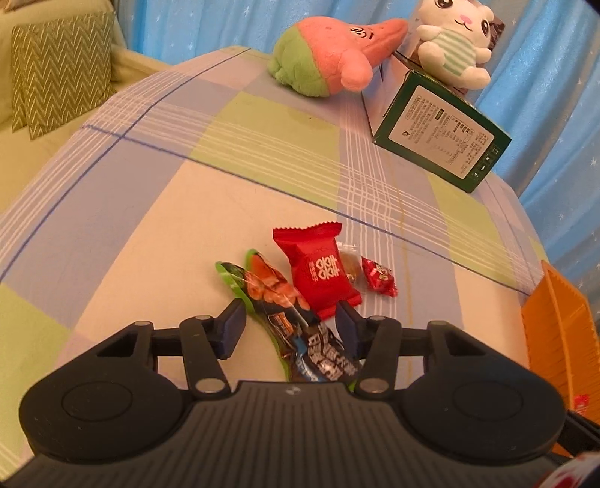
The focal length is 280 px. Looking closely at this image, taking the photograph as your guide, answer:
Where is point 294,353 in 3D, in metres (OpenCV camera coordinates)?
(0.001, 0.063, 0.144)

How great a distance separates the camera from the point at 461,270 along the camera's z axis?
0.272 meters

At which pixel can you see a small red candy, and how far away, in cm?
(379,278), 20.0 cm

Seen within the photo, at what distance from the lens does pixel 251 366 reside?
151 millimetres

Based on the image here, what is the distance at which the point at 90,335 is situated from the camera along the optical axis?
0.125m

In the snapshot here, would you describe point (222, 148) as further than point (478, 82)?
No

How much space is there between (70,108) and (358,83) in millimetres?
906

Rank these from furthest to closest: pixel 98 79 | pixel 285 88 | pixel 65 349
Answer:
pixel 98 79
pixel 285 88
pixel 65 349

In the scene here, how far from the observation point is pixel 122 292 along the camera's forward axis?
0.149m

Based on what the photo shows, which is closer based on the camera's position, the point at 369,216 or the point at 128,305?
the point at 128,305

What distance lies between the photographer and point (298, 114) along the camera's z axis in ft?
1.159

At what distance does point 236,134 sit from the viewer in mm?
280

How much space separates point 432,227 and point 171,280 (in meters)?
0.276

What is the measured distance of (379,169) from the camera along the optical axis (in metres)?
0.333

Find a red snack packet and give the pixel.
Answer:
(319, 270)

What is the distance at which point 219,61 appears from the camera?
16.01 inches

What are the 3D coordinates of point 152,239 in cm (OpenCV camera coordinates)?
(-9.8, 0.1, 17.8)

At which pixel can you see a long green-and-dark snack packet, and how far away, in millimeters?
(285, 312), 154 millimeters

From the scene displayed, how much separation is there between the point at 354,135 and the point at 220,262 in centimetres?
28.5

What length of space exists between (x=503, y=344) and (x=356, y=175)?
0.257 meters
